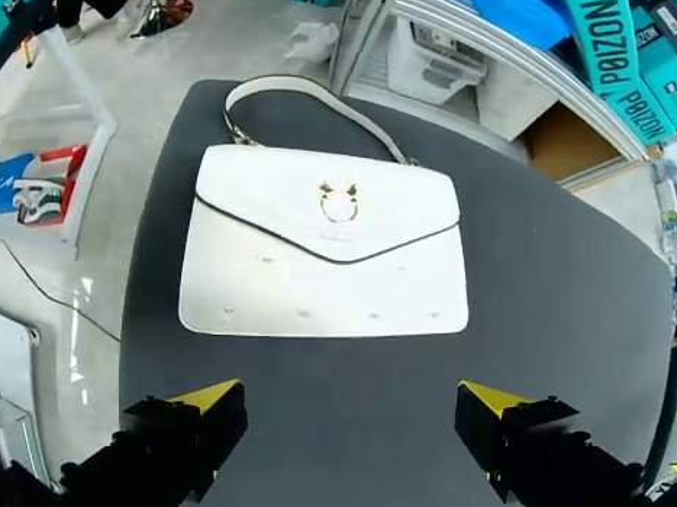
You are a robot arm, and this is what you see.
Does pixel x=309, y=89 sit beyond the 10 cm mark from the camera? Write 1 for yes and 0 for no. 1
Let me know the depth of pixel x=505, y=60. The distance between the lens and pixel x=505, y=60 is 50.0 cm.
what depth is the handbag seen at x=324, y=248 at From the lens, the handbag seen at x=324, y=248 is about 19.0 cm away.
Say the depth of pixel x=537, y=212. The range from the camera to pixel x=537, y=212 is 32.9 cm.
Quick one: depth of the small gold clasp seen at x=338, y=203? From where the picture was taken, the small gold clasp seen at x=338, y=203 is about 20.0 cm away.
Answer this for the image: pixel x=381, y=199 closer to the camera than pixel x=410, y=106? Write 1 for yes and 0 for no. 1
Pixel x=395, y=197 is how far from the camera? The estimated depth of pixel x=395, y=197 from the camera is 21.1 cm.
